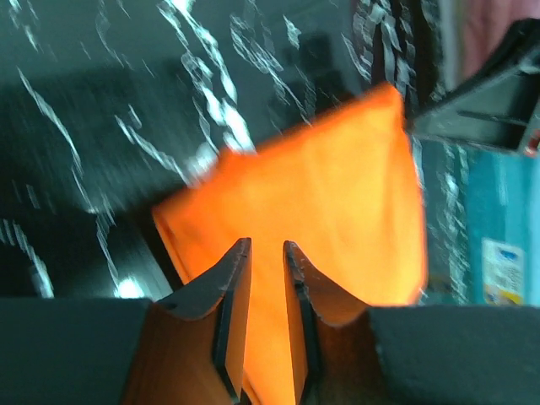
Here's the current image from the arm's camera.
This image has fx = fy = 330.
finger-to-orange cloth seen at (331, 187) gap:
93 mm
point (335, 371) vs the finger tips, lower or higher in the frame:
lower
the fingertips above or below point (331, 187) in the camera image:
below
